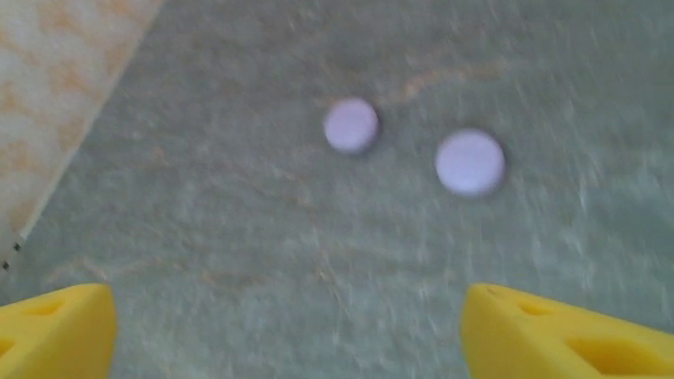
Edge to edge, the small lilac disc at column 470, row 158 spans 48 mm.
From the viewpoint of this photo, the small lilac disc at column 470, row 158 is 352 mm away.
